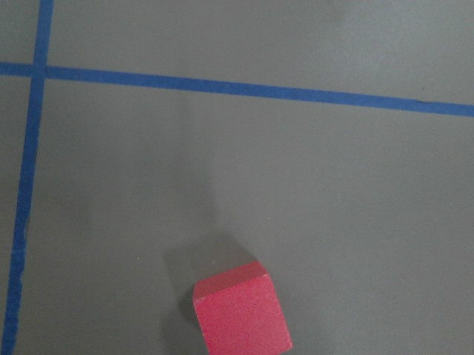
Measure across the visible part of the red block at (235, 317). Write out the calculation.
True size ≈ 5.1 cm
Opposite edges: (201, 329), (279, 303)
Size in the image = √((279 - 201)² + (329 - 303)²) = 82 px
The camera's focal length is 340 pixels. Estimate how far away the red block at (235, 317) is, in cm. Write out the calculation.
Distance = focal length · true size / size in the image = 340 · 5.1 / 82 = 21.1 cm
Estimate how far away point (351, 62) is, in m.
0.280
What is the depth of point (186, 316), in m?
0.260
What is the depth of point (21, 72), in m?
0.258
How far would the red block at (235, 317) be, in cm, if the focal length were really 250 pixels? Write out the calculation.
Distance = focal length · true size / size in the image = 250 · 5.1 / 82 = 15.5 cm
